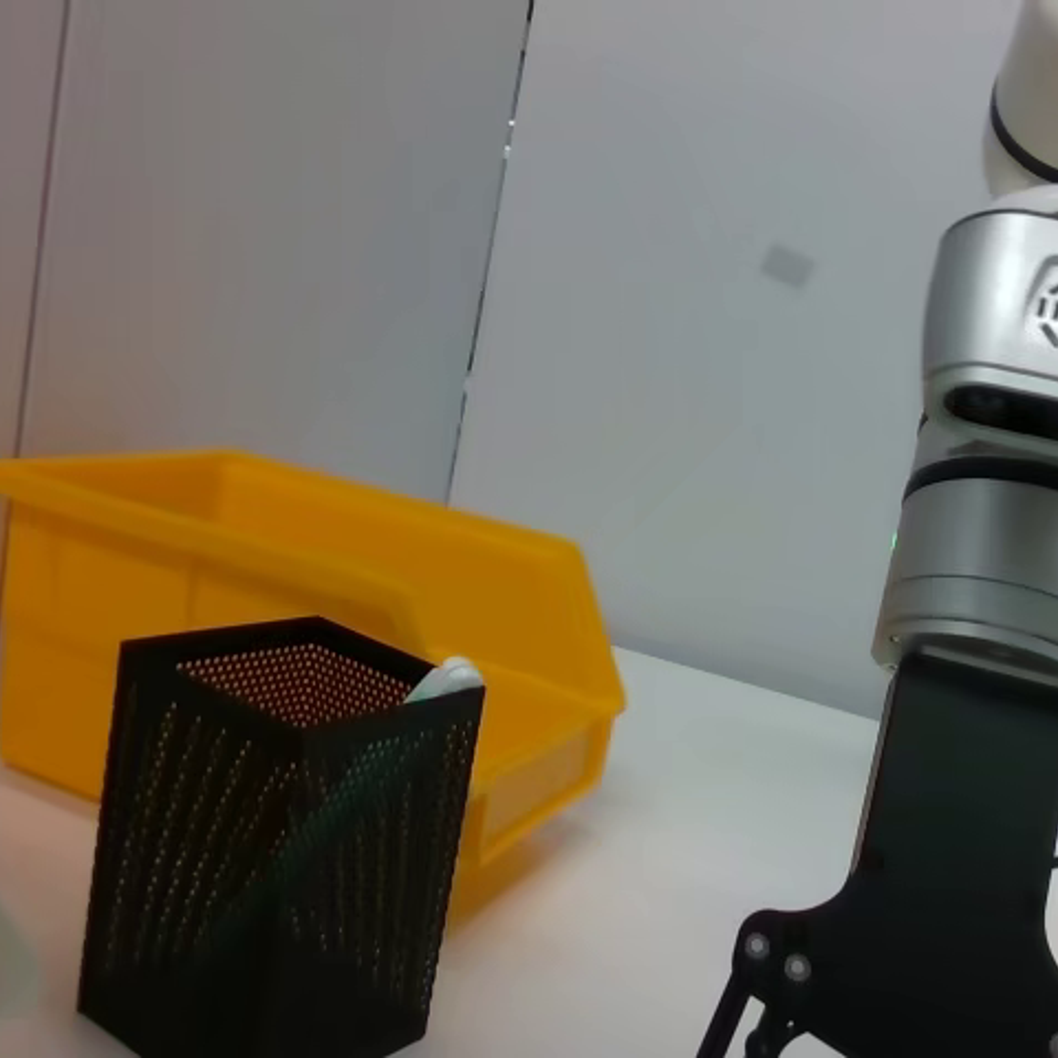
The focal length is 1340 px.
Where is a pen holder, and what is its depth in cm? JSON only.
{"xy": [285, 803], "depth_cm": 32.7}
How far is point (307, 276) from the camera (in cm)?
71.4
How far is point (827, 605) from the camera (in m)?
0.867
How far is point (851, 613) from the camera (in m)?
0.864
